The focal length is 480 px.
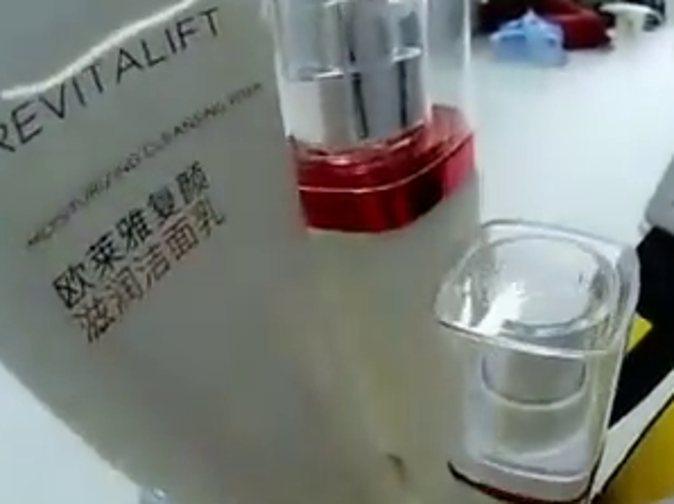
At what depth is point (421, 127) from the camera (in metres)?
0.09

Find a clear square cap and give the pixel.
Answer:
(530,367)

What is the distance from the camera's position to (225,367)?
6.4 cm

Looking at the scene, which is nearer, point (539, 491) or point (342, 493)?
point (539, 491)

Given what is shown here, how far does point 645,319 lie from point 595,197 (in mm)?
226

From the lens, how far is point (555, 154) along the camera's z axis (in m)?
0.36

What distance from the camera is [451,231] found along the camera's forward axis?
8.7cm

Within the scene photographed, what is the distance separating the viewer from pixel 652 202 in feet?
0.36

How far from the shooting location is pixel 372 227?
0.275ft

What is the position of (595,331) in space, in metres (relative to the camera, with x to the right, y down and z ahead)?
(0.035, 0.010, 0.058)

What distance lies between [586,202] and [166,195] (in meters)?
0.30

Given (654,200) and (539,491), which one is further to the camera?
(654,200)

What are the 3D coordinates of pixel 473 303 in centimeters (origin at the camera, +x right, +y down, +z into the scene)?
(1.9, 0.7, 6.6)

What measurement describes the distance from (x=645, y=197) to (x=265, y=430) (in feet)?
1.04

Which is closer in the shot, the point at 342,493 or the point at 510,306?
the point at 510,306

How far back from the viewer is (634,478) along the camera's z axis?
8.2 centimetres

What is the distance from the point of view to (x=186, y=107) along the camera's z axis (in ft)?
0.18

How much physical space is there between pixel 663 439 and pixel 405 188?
3.01 inches

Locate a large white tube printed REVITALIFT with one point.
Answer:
(132, 186)
